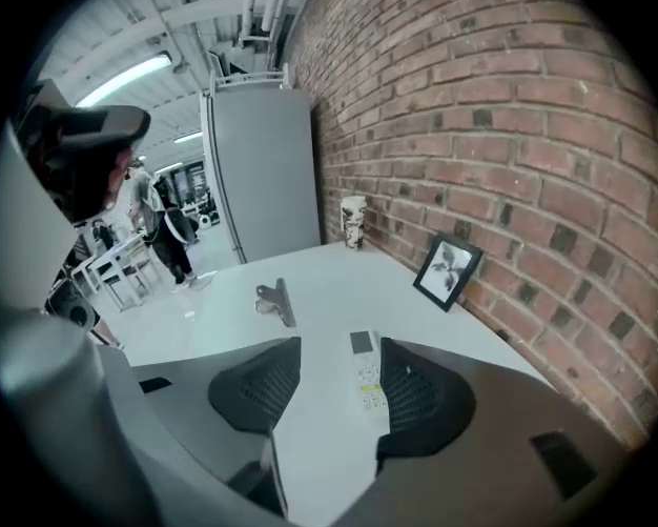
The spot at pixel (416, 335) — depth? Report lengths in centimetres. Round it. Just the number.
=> 26
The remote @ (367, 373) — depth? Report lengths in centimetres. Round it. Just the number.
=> 20
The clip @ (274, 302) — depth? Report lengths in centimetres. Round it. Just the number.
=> 34
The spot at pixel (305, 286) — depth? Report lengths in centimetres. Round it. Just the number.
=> 41
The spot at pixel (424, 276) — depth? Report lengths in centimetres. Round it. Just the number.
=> 35
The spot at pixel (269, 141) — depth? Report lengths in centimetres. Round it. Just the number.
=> 64
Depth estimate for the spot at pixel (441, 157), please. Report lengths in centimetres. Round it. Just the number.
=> 26
